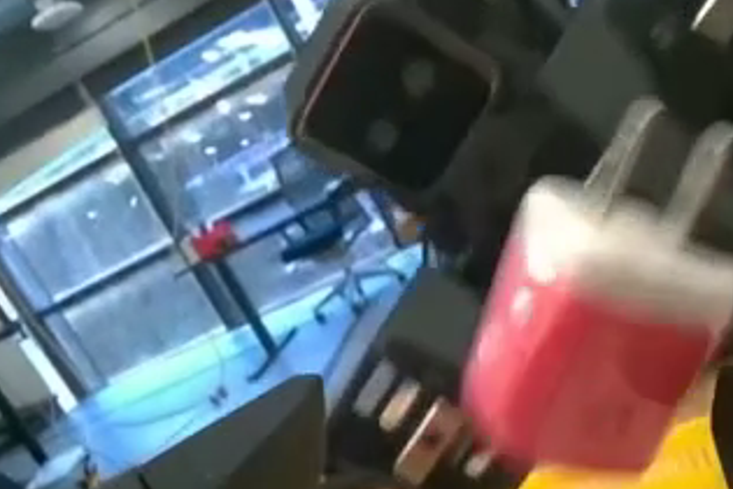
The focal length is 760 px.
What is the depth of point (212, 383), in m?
4.521
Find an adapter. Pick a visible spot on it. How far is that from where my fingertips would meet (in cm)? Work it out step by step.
Where the fingertips would meet: at (528, 398), depth ≈ 11.0 cm
Adapter: at (606, 341), depth ≈ 9.9 cm
Forward = object depth − fingertip depth = 9.9 − 11.0 = -1.1 cm
Right of the fingertips ≈ 0.9 cm
Down from the fingertips ≈ -0.9 cm
Straight-line distance = √(forward² + right² + down²) = √((-1.1)² + 0.9² + (-0.9)²) = 1.7 cm
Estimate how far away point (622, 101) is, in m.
0.151
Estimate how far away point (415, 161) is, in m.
0.205
